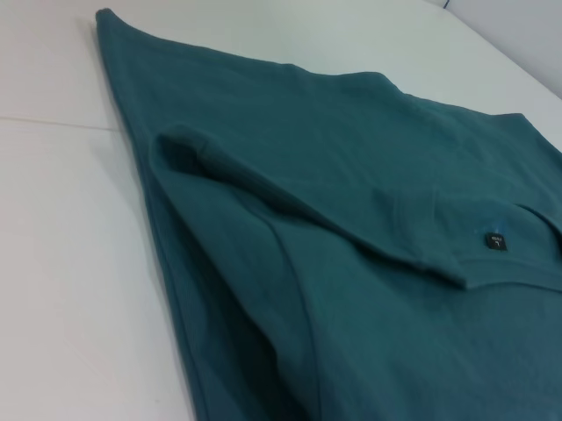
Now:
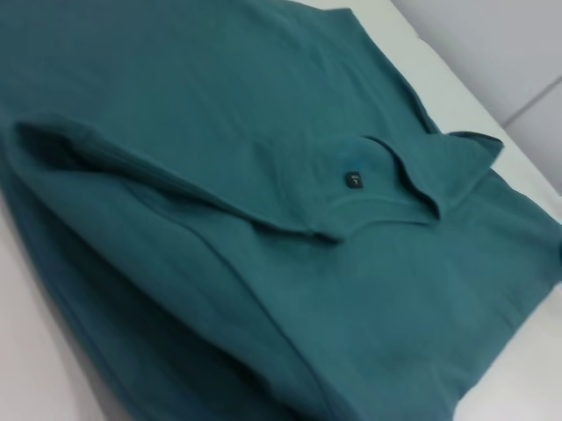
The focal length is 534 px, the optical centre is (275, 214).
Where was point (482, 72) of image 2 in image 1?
out of view
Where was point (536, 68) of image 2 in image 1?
out of view
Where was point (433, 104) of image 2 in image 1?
out of view
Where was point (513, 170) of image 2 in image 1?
out of view
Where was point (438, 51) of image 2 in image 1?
out of view
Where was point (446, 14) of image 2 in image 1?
out of view
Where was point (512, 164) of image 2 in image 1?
out of view
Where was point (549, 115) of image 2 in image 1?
out of view
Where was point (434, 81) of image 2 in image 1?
out of view
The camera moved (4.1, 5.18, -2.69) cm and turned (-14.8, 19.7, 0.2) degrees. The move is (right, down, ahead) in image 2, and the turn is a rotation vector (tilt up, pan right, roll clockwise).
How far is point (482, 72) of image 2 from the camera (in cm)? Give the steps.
Same point in image 1: out of view, so can't triangulate
Depth by eye ≈ 89.3 cm
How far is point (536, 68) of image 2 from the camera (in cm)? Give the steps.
Same point in image 1: out of view, so can't triangulate
Depth by eye ≈ 84.4 cm
